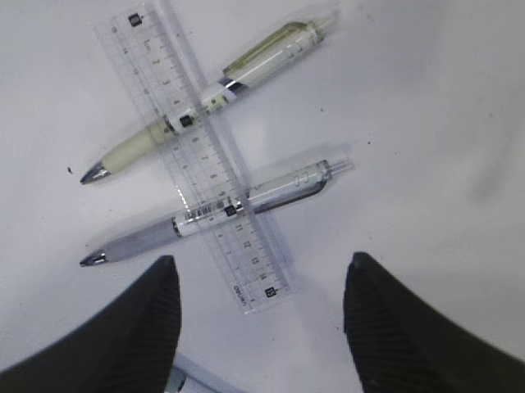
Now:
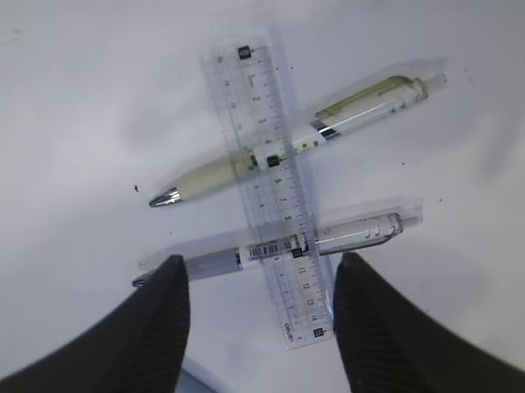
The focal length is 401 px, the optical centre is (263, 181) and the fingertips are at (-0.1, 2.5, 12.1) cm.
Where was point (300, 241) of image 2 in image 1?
[231, 199]
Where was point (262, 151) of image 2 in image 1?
[174, 113]
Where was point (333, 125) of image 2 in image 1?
[238, 78]
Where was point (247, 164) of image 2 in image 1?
[162, 128]
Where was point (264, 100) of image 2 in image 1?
[164, 62]
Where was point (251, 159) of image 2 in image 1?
[165, 122]
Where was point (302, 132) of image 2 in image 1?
[210, 90]
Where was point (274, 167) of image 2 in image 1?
[188, 127]
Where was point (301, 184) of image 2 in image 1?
[219, 141]
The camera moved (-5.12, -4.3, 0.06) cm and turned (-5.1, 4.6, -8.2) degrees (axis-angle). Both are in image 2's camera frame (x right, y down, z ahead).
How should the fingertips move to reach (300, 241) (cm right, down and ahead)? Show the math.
Same point in image 1: (231, 199)
Lens distortion: small
Without the rotation = (231, 199) rotated by (5.1, -4.6, 8.2) degrees = (199, 156)
Parallax in x = 199 − 300 = -101 px
Pixels from centre = 199 − 263 = -64 px
Depth = (focal length × move right − pixels from centre × move ahead) ÷ parallax = (401 × (-5.12) − (-64) × 0.06) ÷ (-101) = (-2053.12 − (-3.84)) ÷ (-101) = -2049.28 ÷ (-101) = 20.3 cm
Right of the camera = (x − centre x) × depth ÷ focal length = (300 − 263) × 20.3 ÷ 401 = 1.9 cm
Down from the camera = (y − centre y) × depth ÷ focal length = (241 − 181) × 20.3 ÷ 401 = 3.0 cm
Offset = (right, down, depth) − fingertips = (1.9, 3.0, 20.3) − (-0.1, 2.5, 12.1) = (2.0, 0.5, 8.2) cm
Is that point where the fingertips would close? no
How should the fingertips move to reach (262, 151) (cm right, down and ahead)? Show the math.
Same point in image 1: (174, 113)
Lens distortion: small
Without the rotation = (174, 113) rotated by (5.1, -4.6, 8.2) degrees = (151, 59)
Parallax in x = 151 − 262 = -111 px
Pixels from centre = 151 − 263 = -112 px
Depth = (focal length × move right − pixels from centre × move ahead) ÷ parallax = (401 × (-5.12) − (-112) × 0.06) ÷ (-111) = (-2053.12 − (-6.72)) ÷ (-111) = -2046.4 ÷ (-111) = 18.4 cm
Right of the camera = (x − centre x) × depth ÷ focal length = (262 − 263) × 18.4 ÷ 401 = 0.0 cm
Down from the camera = (y − centre y) × depth ÷ focal length = (151 − 181) × 18.4 ÷ 401 = -1.4 cm
Offset = (right, down, depth) − fingertips = (0.0, -1.4, 18.4) − (-0.1, 2.5, 12.1) = (0.1, -3.9, 6.3) cm
Is that point where the fingertips would close? no
